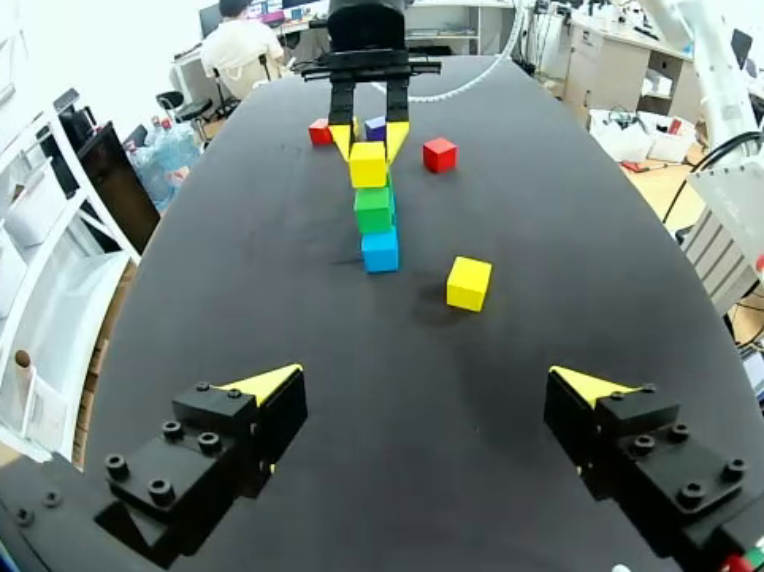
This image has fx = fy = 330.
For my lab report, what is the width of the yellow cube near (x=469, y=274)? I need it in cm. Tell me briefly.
The true width of the yellow cube near (x=469, y=274) is 3.3 cm.
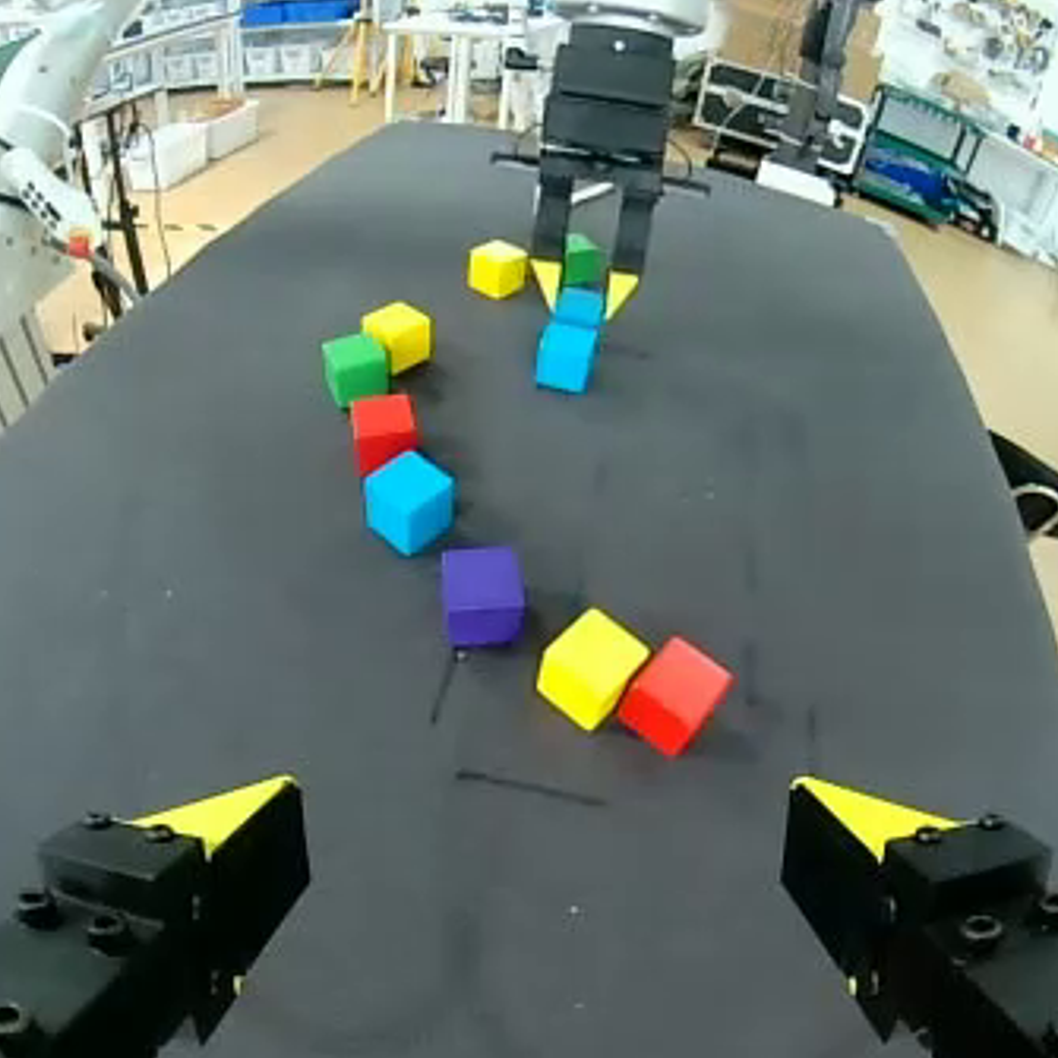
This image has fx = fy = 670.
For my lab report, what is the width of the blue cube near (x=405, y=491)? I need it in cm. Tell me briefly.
The true width of the blue cube near (x=405, y=491) is 4.1 cm.
